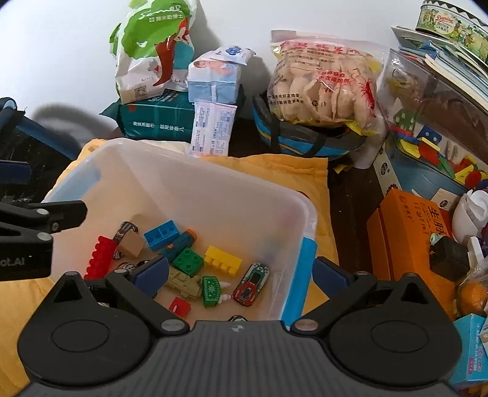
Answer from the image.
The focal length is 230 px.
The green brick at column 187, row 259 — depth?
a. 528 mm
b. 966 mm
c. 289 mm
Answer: c. 289 mm
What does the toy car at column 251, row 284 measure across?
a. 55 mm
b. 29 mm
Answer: b. 29 mm
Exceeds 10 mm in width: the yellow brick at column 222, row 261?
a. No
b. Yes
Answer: b. Yes
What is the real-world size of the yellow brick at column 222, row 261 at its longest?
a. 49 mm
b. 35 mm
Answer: a. 49 mm
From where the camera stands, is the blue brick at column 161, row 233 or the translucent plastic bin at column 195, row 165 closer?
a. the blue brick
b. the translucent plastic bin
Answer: b. the translucent plastic bin
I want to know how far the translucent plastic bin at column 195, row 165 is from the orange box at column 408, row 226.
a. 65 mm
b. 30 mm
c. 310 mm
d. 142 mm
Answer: c. 310 mm
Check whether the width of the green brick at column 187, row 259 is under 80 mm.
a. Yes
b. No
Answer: a. Yes
